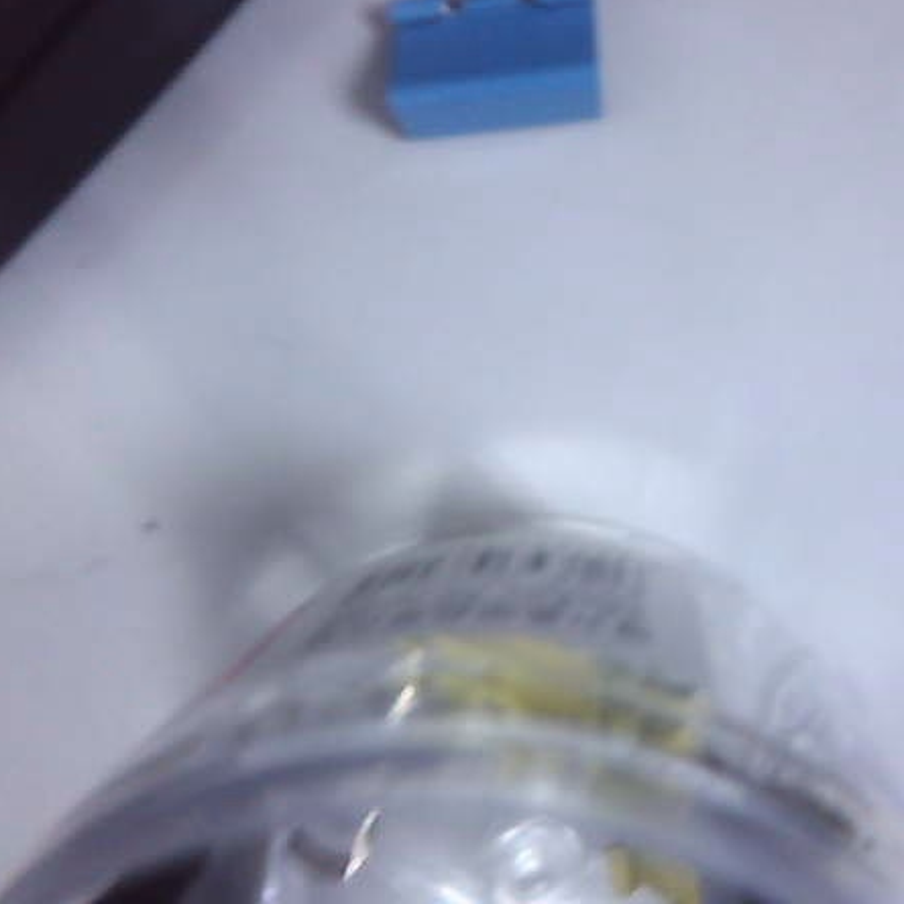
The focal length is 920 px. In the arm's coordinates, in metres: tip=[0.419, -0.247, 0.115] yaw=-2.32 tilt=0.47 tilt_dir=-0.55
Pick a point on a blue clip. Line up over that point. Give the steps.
Blue clip: pixel (499, 60)
Where the gripper would land: (520, 681)
Error right in the image ≈ -0.002 m
Error up in the image ≈ 0.080 m
Image right, in the arm's axes = (cos(yaw), sin(yaw)) = (cos(-2.32), sin(-2.32)) = (-0.681, -0.732)
Image up, in the arm's axes = (-sin(yaw), cos(yaw)) = (0.732, -0.681)
Move = error right · image right + error up · image up = -0.002 · (-0.681, -0.732) + 0.080 · (0.732, -0.681) = (0.060, -0.053) m
New position = tip + move = (0.419, -0.247) + (0.060, -0.053) = (0.479, -0.300) m
Distance to move = √(0.060² + (-0.053)²) = 0.080 m
Already lined up (within 0.02 m)? 0.080 ≥ 0.02, so no
